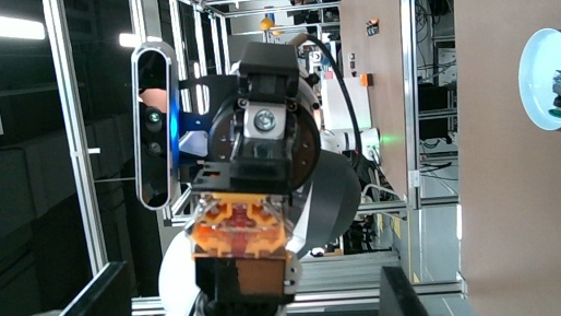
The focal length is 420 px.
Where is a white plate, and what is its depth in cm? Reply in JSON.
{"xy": [551, 50], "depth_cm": 75.6}
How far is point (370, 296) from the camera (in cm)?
134.6
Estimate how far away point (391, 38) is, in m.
2.073
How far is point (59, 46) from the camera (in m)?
1.223
